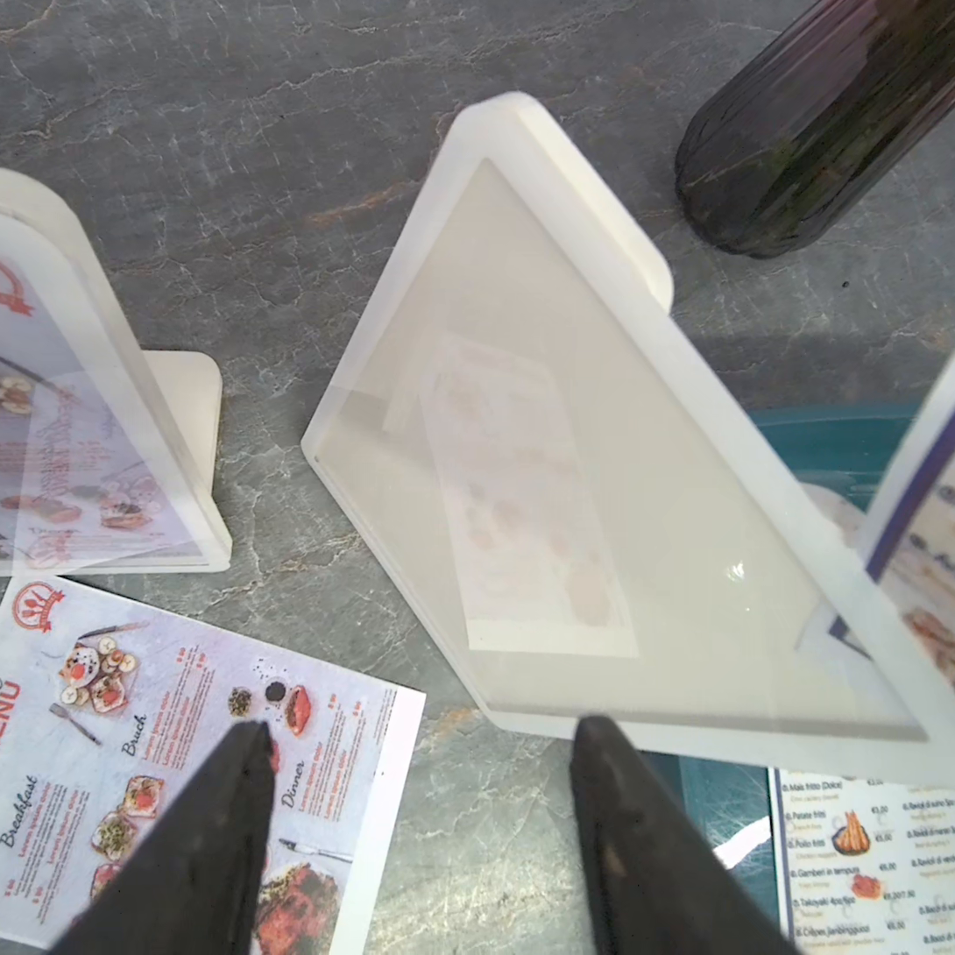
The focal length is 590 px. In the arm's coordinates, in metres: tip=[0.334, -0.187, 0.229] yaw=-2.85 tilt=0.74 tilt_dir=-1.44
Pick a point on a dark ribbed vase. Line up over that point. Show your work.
Dark ribbed vase: pixel (838, 114)
Where the gripper would land: (351, 644)
Gap right in the picture ≈ 0.230 m
Gap up in the picture ≈ 0.236 m
Picture right, in the arm's axes = (cos(yaw), sin(yaw)) = (cos(-2.85), sin(-2.85)) = (-0.958, -0.287)
Picture up, in the arm's axes = (-sin(yaw), cos(yaw)) = (0.287, -0.958)
Move = gap right × picture right + gap up × picture up = 0.230 × (-0.958, -0.287) + 0.236 × (0.287, -0.958) = (-0.153, -0.292) m
New position = tip + move = (0.334, -0.187) + (-0.153, -0.292) = (0.181, -0.479) m
Length of the move = √((-0.153)² + (-0.292)²) = 0.330 m
Lined up before the move (within 0.02 m)? 0.330 ≥ 0.02, so no
